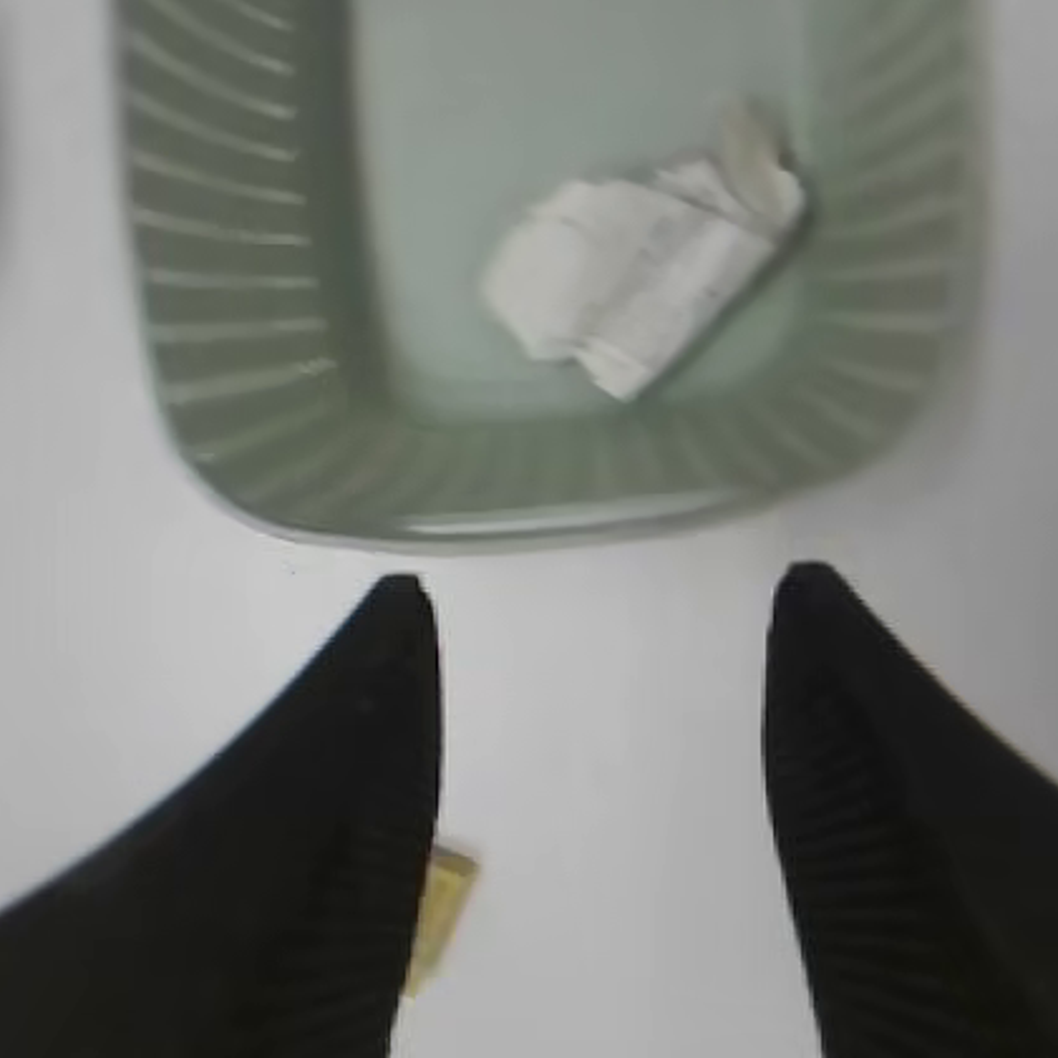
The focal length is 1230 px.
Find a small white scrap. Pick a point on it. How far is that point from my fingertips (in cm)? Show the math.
Where the fingertips would meet: pixel (610, 667), depth ≈ 12.1 cm
Small white scrap: pixel (620, 270), depth ≈ 29.1 cm
Ahead = object depth - fingertip depth = 29.1 - 12.1 = 17.0 cm
Right of the fingertips ≈ 0.1 cm
Down from the fingertips ≈ -5.8 cm
Straight-line distance = sqrt(ahead^2 + right^2 + down^2) = sqrt(17.0^2 + 0.1^2 + (-5.8)^2) = 18.0 cm
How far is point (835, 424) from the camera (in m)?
0.259
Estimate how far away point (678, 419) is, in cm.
29.6
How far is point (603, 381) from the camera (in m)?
0.299
